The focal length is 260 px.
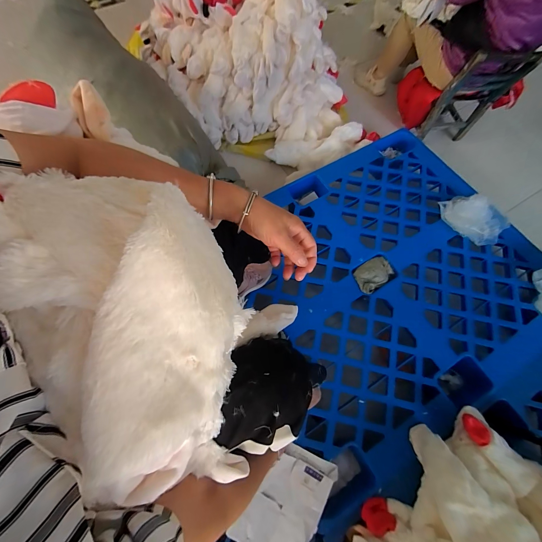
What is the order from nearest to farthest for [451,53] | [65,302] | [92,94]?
[65,302]
[92,94]
[451,53]

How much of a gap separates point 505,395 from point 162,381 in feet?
3.555

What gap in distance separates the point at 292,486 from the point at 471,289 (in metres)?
0.885

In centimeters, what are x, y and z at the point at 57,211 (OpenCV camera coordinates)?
(-17.6, -4.9, 21.6)

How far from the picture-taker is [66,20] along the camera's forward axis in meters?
1.095

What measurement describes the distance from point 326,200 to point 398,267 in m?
0.387

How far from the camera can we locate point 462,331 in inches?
35.22

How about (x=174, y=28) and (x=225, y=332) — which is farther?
(x=174, y=28)

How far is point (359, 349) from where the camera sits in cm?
85.8

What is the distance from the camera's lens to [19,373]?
181mm

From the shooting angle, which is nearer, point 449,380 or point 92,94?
point 92,94

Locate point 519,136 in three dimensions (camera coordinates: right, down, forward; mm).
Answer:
(1276, -688, 1339)

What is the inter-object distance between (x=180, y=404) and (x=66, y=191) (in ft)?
0.680

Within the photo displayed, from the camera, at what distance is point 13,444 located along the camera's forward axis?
168mm

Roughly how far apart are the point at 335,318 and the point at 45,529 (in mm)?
824

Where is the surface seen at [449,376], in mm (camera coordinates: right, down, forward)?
(628, 372, 917)

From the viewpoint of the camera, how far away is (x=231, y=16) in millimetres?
1131

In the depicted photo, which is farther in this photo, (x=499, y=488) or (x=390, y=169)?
(x=390, y=169)

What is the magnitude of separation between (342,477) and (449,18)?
5.684 ft

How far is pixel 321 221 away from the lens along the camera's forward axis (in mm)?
1032

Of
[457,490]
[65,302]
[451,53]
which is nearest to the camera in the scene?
[65,302]

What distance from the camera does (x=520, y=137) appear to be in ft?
4.385

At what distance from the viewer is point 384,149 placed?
122.5 cm
